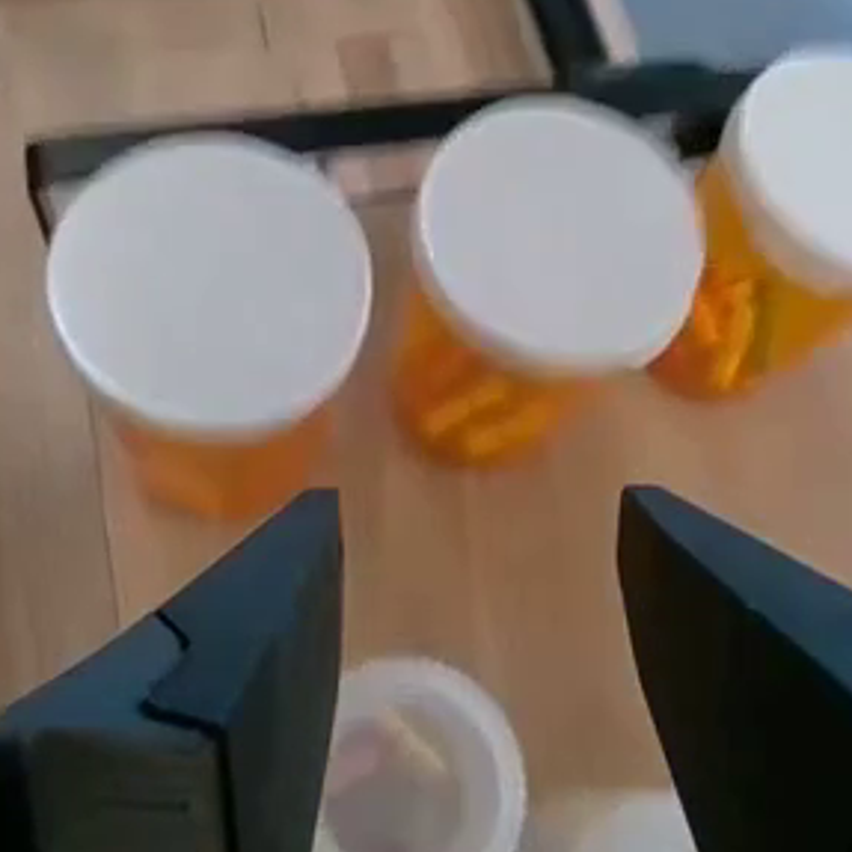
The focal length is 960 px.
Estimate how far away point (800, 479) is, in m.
0.21
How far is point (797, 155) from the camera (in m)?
0.16
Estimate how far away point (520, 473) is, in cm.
19.7
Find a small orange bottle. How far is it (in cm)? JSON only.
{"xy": [844, 185], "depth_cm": 15.6}
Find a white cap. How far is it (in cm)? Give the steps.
Location: (212, 265)
Edges: (48, 286), (369, 286)
Size in the image = 369 - 48 = 321 px
True size ≈ 4.3 cm
Depth = focal length * true size / size in the image = 960 * 4.3 / 321 = 12.9 cm
